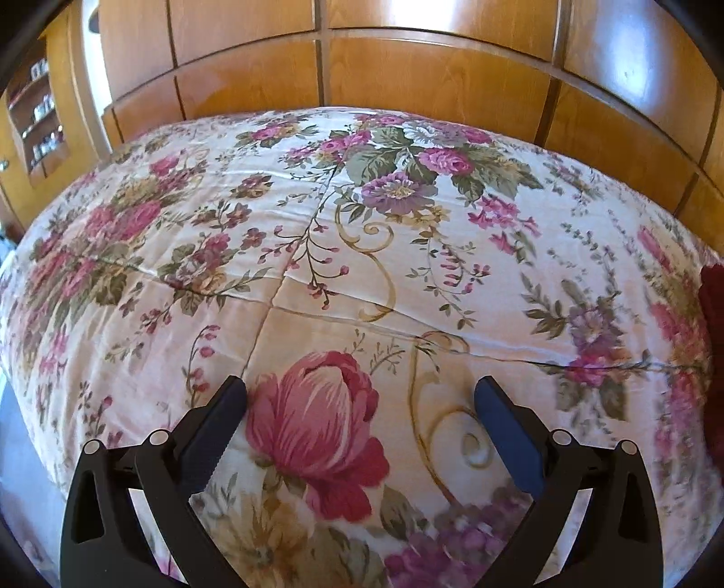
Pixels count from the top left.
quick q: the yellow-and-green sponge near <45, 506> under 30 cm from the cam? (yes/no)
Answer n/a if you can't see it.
n/a
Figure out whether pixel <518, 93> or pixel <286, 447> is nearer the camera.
pixel <286, 447>
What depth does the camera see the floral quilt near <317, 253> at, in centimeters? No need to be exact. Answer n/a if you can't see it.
around 16 cm
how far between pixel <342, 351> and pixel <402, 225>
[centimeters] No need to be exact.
around 10 cm
